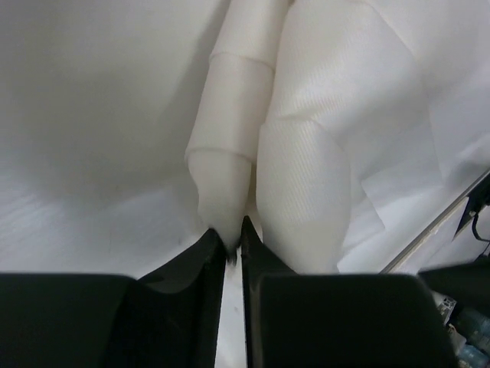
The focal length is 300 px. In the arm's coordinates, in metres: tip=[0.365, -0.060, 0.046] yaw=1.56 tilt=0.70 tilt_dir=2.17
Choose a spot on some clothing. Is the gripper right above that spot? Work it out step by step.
Clothing: pixel (229, 152)
Going straight down, the gripper lands at: (202, 193)
Error right in the picture ≈ -0.001 m
Error up in the picture ≈ 0.036 m
Picture right, in the arm's axes = (cos(yaw), sin(yaw)) = (cos(1.56), sin(1.56)) = (0.011, 1.000)
Picture up, in the arm's axes = (-sin(yaw), cos(yaw)) = (-1.000, 0.011)
Move = error right * picture right + error up * picture up = -0.001 * (0.011, 1.000) + 0.036 * (-1.000, 0.011) = (-0.036, -0.001) m
Goal = tip + move = (0.365, -0.060) + (-0.036, -0.001) = (0.329, -0.061) m
Length of the move = sqrt((-0.036)^2 + (-0.001)^2) = 0.036 m
Lined up (within 0.02 m)? 0.036 >= 0.02, so no
